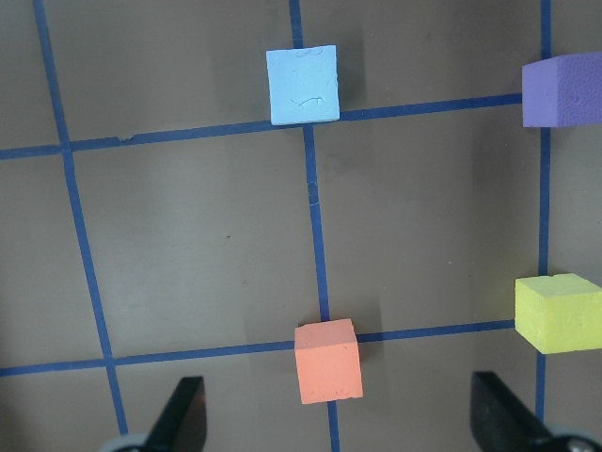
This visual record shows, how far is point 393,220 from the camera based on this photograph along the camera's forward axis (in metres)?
0.454

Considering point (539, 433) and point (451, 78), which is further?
point (451, 78)

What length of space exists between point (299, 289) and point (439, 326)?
0.524 ft

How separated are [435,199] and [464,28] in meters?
0.166

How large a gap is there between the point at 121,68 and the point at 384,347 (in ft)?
1.303

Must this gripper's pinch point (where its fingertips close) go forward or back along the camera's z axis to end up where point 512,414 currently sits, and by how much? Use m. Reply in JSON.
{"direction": "back", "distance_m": 0.043}

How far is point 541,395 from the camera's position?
0.497 meters

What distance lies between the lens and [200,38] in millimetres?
417

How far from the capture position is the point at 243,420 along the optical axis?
502mm

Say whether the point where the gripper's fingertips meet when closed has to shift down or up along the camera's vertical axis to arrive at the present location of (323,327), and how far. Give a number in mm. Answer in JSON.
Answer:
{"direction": "down", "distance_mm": 51}

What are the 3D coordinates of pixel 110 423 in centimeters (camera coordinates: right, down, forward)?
(-22.8, 23.2, 50.3)

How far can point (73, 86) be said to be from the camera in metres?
0.426

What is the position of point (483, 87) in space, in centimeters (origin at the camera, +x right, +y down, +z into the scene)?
(17.4, -13.4, 42.7)

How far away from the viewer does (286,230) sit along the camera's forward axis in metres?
0.456

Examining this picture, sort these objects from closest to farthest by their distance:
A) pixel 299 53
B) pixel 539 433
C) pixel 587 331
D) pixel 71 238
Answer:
pixel 539 433 → pixel 299 53 → pixel 587 331 → pixel 71 238

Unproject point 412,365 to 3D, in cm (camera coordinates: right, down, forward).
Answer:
(11.9, 16.0, 48.8)

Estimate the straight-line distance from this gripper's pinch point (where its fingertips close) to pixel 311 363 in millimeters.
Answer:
271

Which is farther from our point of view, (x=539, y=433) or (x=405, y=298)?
(x=405, y=298)

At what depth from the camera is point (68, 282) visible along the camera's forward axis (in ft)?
1.533

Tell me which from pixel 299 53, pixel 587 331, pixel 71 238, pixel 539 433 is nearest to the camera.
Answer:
pixel 539 433

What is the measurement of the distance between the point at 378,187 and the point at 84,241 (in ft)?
1.030

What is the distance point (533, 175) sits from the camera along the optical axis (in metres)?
0.445

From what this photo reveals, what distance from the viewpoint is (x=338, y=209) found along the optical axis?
17.80 inches

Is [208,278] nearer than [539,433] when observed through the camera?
No

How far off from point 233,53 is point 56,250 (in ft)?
0.907

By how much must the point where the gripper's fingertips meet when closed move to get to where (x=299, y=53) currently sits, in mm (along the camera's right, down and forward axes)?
(-17, -203, 206)

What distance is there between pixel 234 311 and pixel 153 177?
165mm
